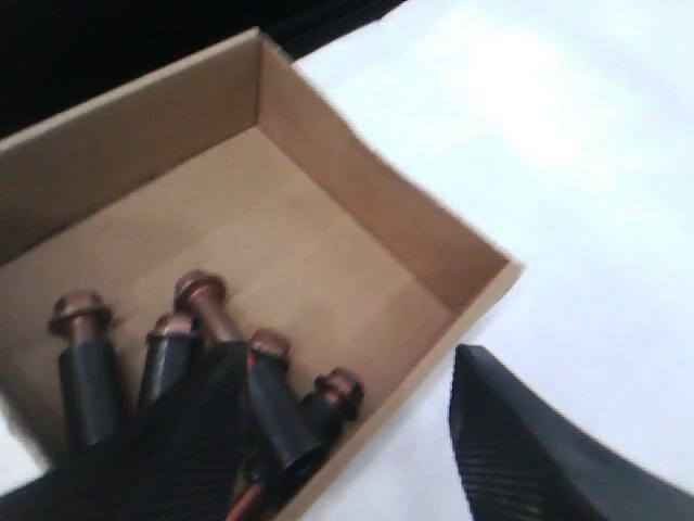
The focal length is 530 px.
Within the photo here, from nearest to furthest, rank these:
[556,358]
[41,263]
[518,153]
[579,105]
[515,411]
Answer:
[515,411] < [41,263] < [556,358] < [518,153] < [579,105]

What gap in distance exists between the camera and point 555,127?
297mm

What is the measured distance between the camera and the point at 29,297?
0.193 metres

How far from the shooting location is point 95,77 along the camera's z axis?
0.803 feet

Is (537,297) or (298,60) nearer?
(537,297)

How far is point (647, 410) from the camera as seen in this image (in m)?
0.222

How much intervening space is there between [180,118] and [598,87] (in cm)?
24.6

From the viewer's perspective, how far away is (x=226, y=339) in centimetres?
18.8

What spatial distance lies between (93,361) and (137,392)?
0.76 inches

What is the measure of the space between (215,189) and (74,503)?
17.9 cm

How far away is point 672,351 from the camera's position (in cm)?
23.9

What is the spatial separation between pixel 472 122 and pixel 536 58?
0.252 ft

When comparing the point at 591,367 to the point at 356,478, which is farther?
the point at 591,367

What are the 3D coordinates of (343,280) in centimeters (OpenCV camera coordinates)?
(-0.2, 1.8, 22.2)

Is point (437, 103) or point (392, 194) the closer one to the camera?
point (392, 194)

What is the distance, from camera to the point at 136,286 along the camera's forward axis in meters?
0.203

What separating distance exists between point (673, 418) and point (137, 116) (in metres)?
0.243

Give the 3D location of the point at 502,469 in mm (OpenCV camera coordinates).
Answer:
(25, 37, 87)

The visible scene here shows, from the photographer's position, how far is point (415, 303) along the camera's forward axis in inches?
8.81

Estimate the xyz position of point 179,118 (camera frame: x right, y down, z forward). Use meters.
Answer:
(-0.066, -0.046, 0.211)

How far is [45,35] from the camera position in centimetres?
21.7

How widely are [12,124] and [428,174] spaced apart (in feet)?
0.607

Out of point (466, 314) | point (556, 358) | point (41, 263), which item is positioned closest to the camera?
point (466, 314)
